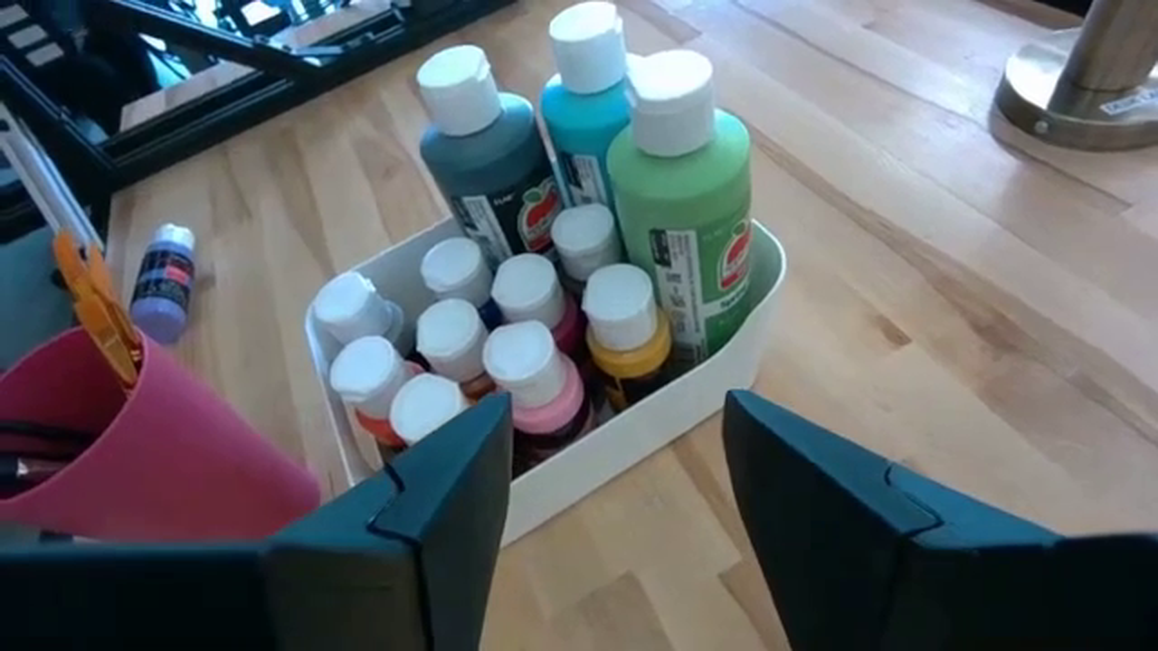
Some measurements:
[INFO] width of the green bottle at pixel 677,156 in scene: 0.045 meters
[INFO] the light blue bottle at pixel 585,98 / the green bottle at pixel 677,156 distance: 0.055 meters
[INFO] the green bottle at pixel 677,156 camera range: 0.193 meters
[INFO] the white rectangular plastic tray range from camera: 0.263 meters
